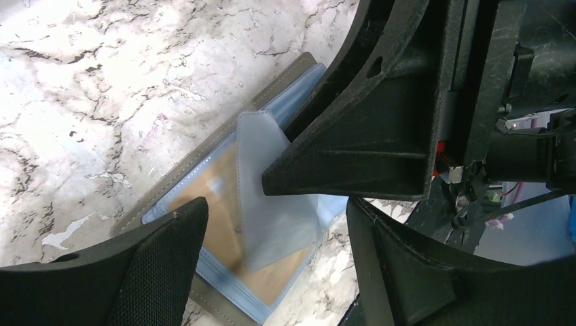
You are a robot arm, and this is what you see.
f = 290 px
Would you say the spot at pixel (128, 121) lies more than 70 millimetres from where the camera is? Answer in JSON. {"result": true}
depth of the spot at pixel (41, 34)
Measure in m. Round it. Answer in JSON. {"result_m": 0.12}
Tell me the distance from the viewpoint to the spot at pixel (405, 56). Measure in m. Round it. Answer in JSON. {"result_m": 0.11}
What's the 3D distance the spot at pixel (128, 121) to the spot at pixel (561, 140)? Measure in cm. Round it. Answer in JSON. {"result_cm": 38}
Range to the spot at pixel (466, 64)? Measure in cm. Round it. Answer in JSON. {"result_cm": 11}
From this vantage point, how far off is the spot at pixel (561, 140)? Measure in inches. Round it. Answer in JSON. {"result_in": 11}
